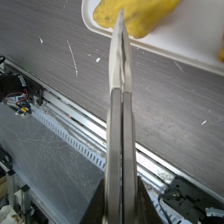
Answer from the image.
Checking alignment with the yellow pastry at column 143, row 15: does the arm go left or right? It's right for the yellow pastry at column 143, row 15.
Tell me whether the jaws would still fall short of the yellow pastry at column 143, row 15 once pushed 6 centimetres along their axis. yes
